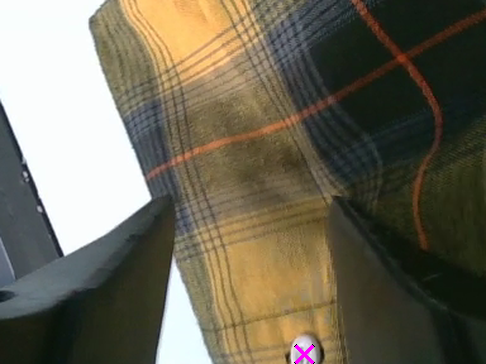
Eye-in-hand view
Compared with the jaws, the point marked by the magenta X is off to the right.
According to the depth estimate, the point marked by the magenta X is 15.2 centimeters from the camera.
